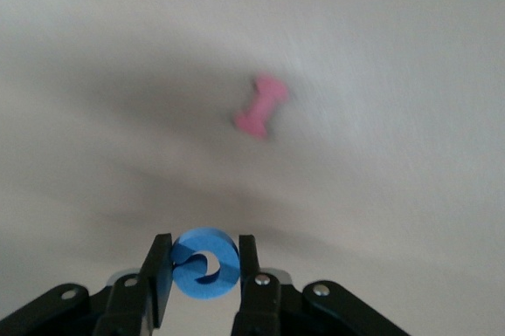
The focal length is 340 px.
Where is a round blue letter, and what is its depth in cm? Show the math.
Pixel: (204, 264)
Edge pixels: (202, 227), (208, 299)
Size in pixels = √((208 − 202)² + (299 − 227)²) = 72 px
Real size ≈ 3.2 cm
Distance = focal length × real size ÷ size in pixels = 340 × 3.2 ÷ 72 = 15.1 cm
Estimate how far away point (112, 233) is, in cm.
18.9
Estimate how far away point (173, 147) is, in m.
0.180
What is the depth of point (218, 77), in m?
0.174
